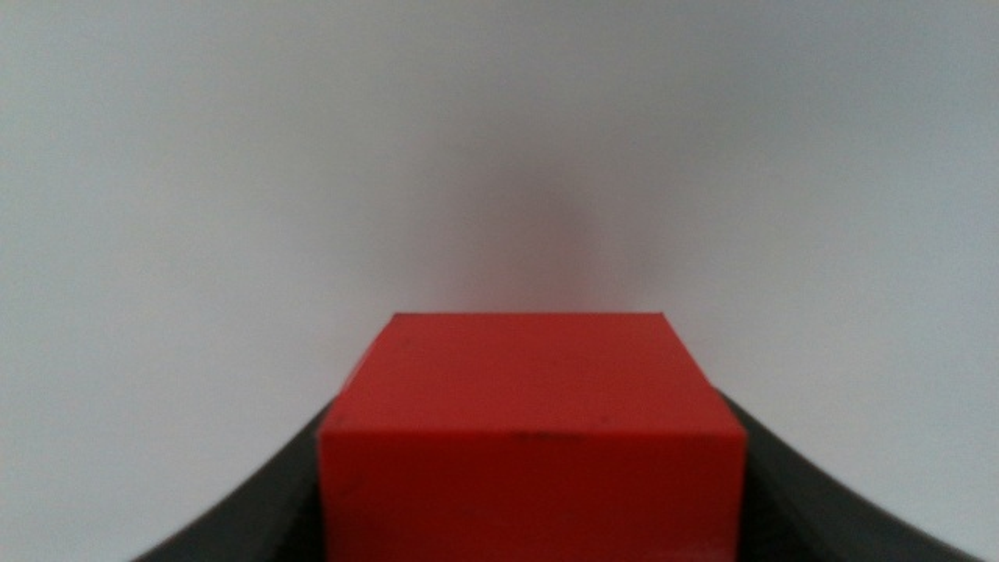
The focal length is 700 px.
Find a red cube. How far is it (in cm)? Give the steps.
Pixel: (533, 436)
Opposite edges: (319, 437), (745, 437)
Size in pixels = 745 − 319 = 426 px
Physical size ≈ 5.4 cm
Depth = focal length × physical size ÷ size in pixels = 700 × 5.4 ÷ 426 = 8.9 cm
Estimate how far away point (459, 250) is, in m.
0.155
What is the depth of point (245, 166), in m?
0.152
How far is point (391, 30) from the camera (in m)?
0.143
